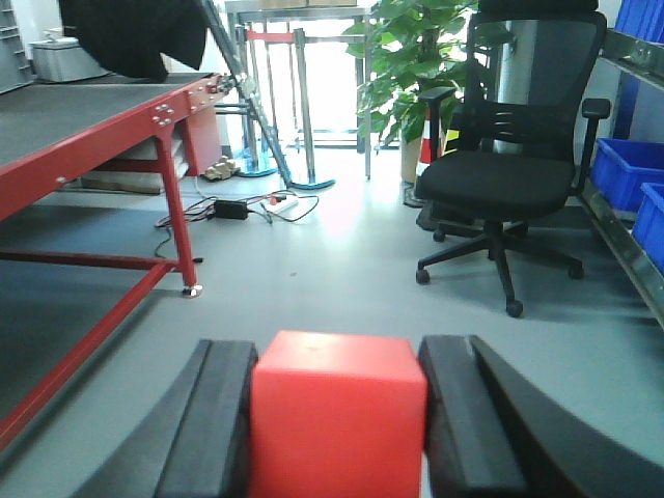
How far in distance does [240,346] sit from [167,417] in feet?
0.064

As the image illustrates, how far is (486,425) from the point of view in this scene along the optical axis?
8.1 centimetres

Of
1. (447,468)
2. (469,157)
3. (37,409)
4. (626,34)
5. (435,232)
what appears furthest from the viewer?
(435,232)

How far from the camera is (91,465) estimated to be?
1316 millimetres

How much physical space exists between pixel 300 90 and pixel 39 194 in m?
1.740

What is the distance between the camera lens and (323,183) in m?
2.900

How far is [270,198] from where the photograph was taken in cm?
274.9

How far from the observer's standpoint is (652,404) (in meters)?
1.397

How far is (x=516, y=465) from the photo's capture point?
0.074 m

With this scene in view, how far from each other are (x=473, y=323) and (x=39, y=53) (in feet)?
6.363

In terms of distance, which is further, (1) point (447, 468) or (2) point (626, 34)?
(2) point (626, 34)

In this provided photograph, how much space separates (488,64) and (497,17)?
17.0cm

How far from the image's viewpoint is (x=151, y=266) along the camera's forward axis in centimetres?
198.0

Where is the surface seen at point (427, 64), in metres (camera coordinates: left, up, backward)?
(-0.444, 0.764, -2.375)

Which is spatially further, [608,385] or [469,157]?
[469,157]

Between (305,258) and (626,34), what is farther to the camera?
(305,258)

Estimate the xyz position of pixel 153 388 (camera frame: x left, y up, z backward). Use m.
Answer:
(0.536, -0.476, -1.548)

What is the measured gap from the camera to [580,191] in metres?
1.796

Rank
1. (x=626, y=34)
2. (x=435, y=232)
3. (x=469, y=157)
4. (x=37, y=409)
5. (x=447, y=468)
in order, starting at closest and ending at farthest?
(x=447, y=468), (x=37, y=409), (x=626, y=34), (x=469, y=157), (x=435, y=232)

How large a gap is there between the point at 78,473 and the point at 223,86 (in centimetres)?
147.3

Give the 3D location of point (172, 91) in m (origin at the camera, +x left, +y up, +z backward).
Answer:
(0.561, 0.491, -1.824)

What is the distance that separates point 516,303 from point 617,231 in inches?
15.21

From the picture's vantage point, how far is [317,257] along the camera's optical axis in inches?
86.56
